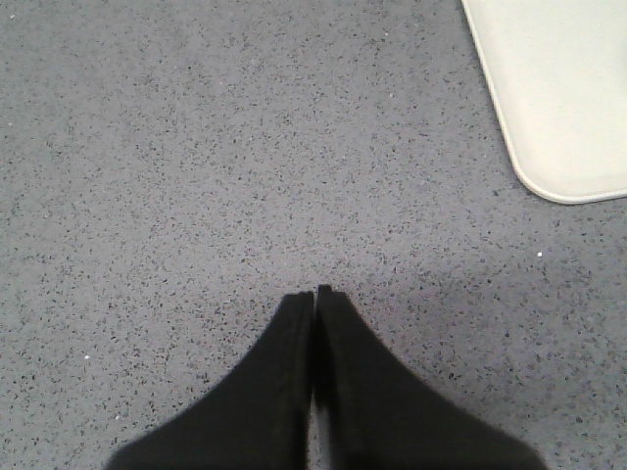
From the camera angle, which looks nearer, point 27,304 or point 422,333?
point 422,333

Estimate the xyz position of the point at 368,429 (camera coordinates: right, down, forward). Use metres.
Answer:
(0.007, 0.029, 0.065)

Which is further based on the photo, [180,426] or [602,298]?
[602,298]

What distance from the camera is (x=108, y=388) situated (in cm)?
31.7

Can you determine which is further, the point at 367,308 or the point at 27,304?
the point at 27,304

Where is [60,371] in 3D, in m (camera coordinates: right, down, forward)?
(-0.172, 0.107, 0.328)

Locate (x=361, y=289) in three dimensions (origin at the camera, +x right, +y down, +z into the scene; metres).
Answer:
(0.030, 0.049, 0.312)

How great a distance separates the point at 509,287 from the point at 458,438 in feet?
0.83

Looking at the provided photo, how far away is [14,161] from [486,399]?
406 mm

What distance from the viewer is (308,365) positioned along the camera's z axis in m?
0.10

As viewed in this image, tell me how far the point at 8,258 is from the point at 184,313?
0.16m

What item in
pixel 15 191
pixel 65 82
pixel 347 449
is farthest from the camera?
pixel 65 82

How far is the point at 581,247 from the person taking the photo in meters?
0.30

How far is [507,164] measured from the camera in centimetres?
32.7

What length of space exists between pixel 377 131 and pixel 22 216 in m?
0.29

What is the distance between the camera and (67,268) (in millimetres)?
359

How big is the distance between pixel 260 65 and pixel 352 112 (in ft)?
0.31

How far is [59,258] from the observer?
0.36 meters

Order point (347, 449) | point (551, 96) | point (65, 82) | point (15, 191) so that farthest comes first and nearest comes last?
point (65, 82), point (15, 191), point (551, 96), point (347, 449)

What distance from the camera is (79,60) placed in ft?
1.46

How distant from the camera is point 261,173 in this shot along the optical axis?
361mm

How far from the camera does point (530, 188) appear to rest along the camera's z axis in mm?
310

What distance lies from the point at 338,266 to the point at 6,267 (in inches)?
10.07
